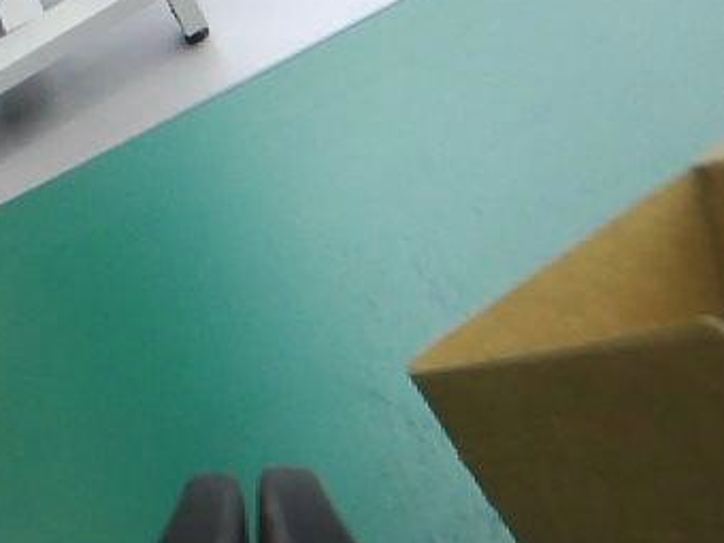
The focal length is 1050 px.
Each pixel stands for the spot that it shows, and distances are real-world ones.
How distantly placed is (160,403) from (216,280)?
0.078 meters

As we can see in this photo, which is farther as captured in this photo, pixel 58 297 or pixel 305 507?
pixel 58 297

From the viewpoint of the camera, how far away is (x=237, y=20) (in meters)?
1.845

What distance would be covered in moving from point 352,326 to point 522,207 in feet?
0.338

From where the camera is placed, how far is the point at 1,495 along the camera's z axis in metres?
0.507

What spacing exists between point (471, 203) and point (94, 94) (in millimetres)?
1417

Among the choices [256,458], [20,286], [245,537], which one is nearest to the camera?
[245,537]

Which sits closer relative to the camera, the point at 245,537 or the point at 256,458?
the point at 245,537

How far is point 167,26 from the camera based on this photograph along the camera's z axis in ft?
6.231

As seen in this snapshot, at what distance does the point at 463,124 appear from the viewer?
581 millimetres

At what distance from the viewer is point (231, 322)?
0.538m

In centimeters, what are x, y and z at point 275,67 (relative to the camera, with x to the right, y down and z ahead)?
(-5.4, -12.9, 66.2)

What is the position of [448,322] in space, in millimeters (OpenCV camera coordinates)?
(40, 24, 501)

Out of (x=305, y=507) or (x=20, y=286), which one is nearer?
(x=305, y=507)

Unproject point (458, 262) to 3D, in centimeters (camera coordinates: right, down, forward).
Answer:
(4.7, -0.4, 52.2)

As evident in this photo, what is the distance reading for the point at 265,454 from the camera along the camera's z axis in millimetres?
482

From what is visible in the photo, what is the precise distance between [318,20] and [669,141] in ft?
4.307

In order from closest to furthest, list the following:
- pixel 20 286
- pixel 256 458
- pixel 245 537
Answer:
pixel 245 537, pixel 256 458, pixel 20 286

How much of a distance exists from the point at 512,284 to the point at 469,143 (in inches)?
3.96

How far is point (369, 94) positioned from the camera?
620mm

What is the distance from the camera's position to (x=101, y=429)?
0.517m

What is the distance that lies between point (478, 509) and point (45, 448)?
0.222 m

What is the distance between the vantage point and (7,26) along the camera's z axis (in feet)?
6.032
